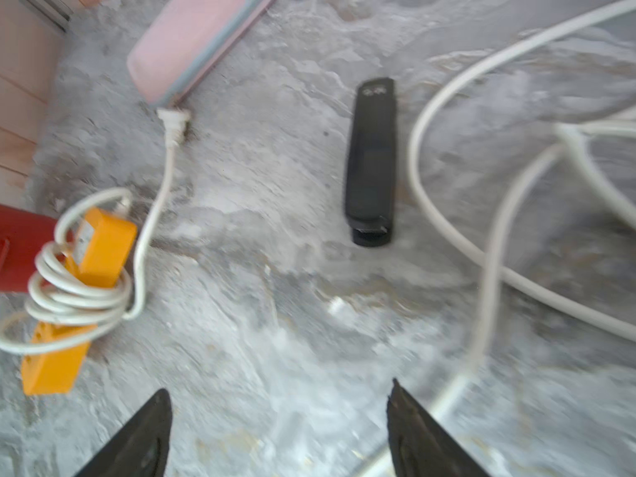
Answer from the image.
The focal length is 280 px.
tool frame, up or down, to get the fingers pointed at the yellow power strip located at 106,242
In the gripper's own frame, the vertical direction toward the yellow power strip located at 106,242 is down.
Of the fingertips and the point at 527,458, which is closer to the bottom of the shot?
The point at 527,458 is closer to the bottom edge than the fingertips.
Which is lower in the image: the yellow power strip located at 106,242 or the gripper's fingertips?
The gripper's fingertips are lower in the image.
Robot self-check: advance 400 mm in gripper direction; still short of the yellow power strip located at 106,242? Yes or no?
no
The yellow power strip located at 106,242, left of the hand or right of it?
In this image, the yellow power strip located at 106,242 sits on the gripper's left.
